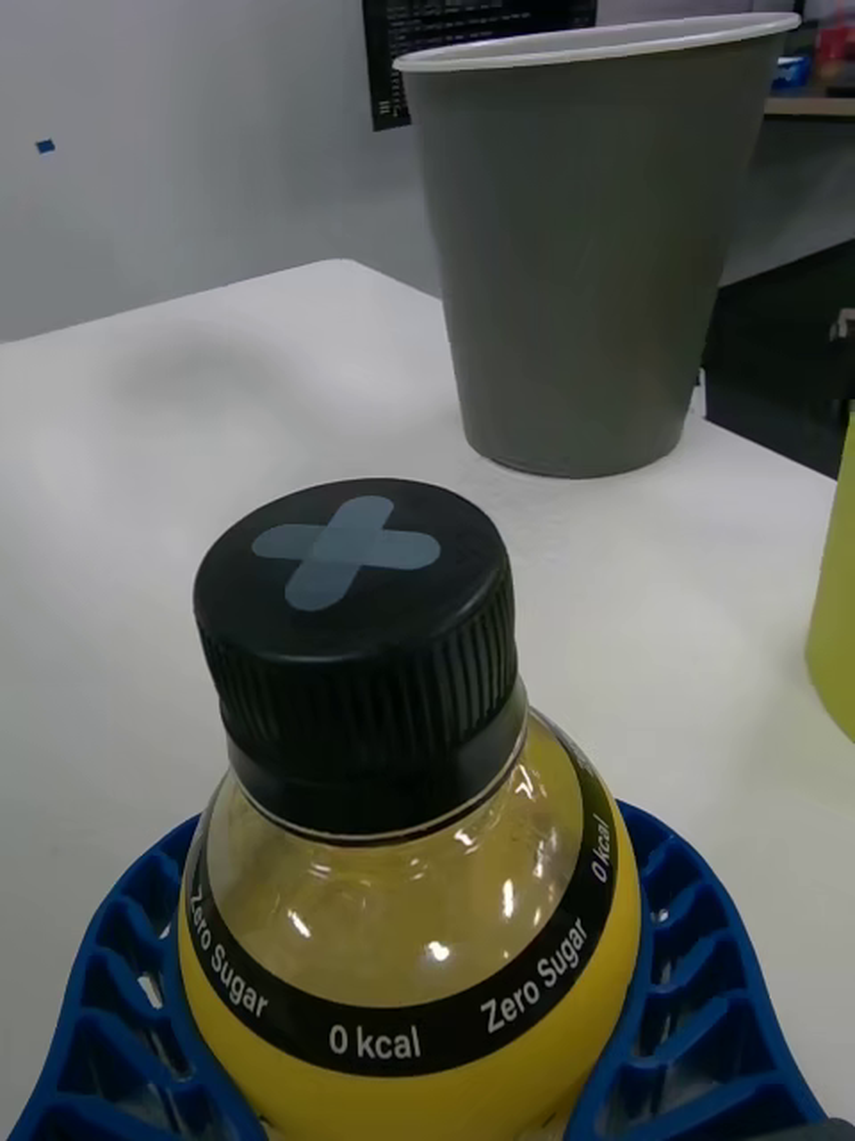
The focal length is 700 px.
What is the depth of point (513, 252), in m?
0.373
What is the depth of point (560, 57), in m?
0.301
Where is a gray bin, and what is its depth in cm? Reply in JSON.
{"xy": [578, 270], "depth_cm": 36.7}
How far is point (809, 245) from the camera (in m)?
2.890
